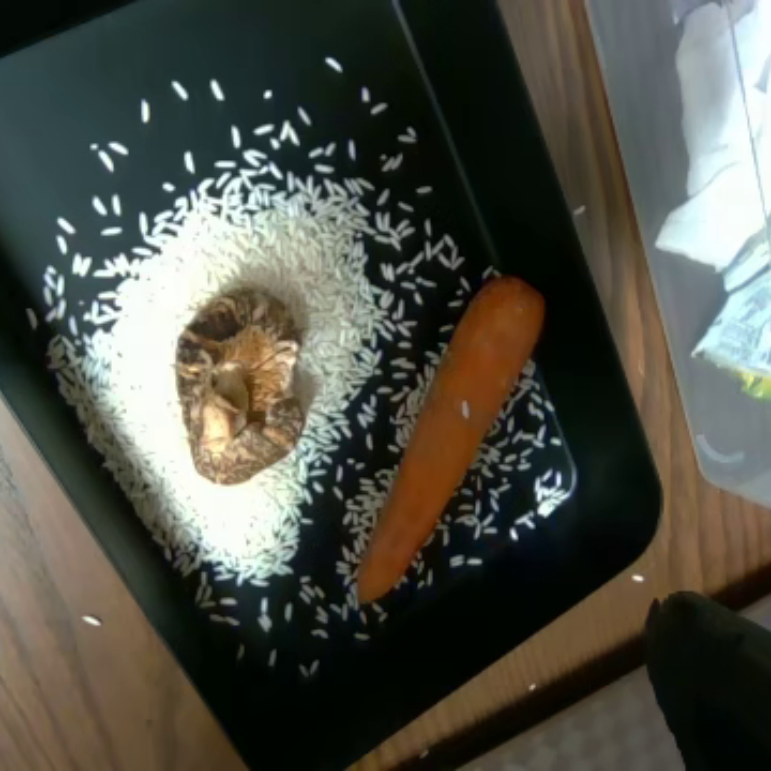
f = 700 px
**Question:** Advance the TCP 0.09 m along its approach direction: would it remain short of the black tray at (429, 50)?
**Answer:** Yes.

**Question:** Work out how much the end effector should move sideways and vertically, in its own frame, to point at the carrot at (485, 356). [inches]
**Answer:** To center the carrot at (485, 356) on the tool axis, the gripper moves 2.3 in right and 1.1 in down.

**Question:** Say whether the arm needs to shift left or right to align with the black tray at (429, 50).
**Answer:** The answer is right.

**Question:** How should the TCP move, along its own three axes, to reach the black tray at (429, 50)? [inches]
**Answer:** It's 1.5 in right, 2.8 in up and 8.0 in forward in the gripper's frame.

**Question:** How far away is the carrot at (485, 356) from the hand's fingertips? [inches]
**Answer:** Distance is 6.8 in.

